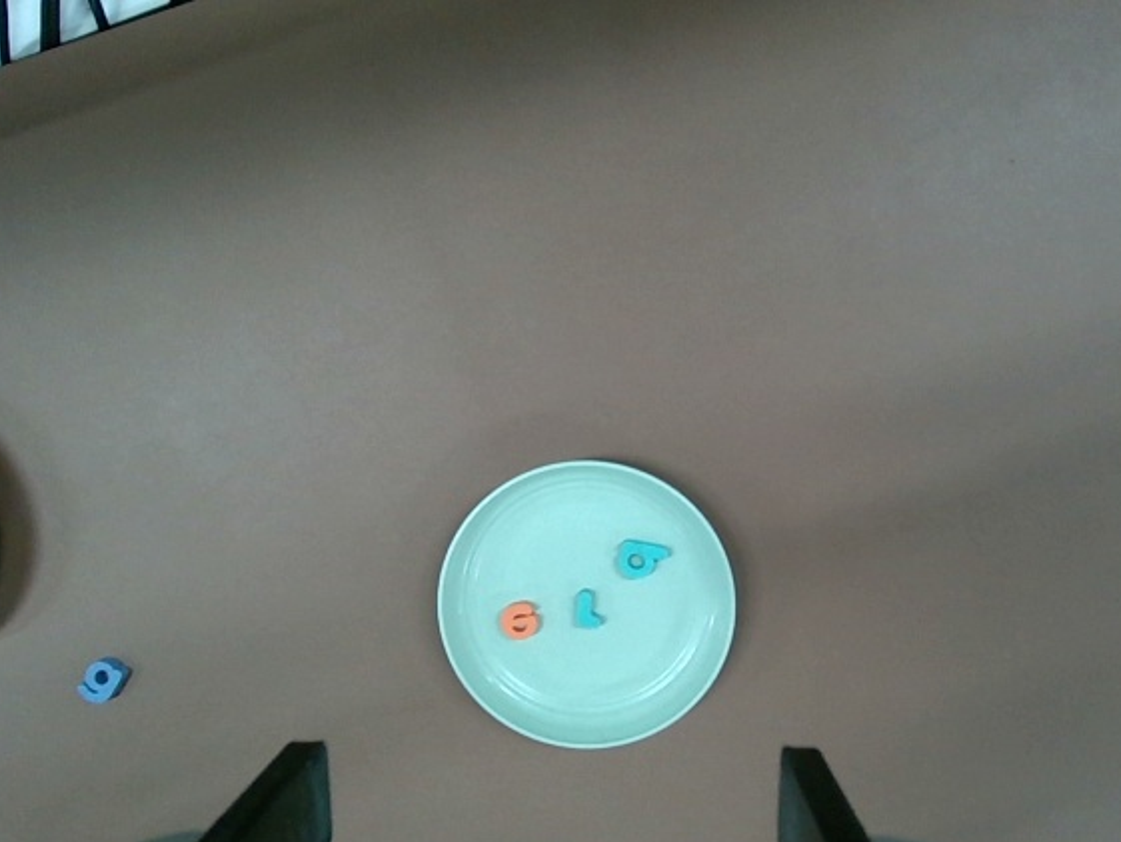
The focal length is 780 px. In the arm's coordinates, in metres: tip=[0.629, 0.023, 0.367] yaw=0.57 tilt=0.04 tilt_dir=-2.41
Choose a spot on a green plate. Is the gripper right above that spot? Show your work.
Green plate: at (586, 701)
Going straight down, the gripper lands at: (611, 505)
Gap right in the picture ≈ -0.019 m
Gap up in the picture ≈ -0.139 m
Picture right, in the arm's axes = (cos(yaw), sin(yaw)) = (cos(0.57), sin(0.57)) = (0.842, 0.540)
Picture up, in the arm's axes = (-sin(yaw), cos(yaw)) = (-0.540, 0.842)
Move = gap right * picture right + gap up * picture up = -0.019 * (0.842, 0.540) + (-0.139) * (-0.540, 0.842) = (0.059, -0.127) m
Target = tip + move = (0.629, 0.023) + (0.059, -0.127) = (0.688, -0.104) m
Length of the move = sqrt(0.059^2 + (-0.127)^2) = 0.140 m
Lined up (within 0.02 m)? 0.140 >= 0.02, so no
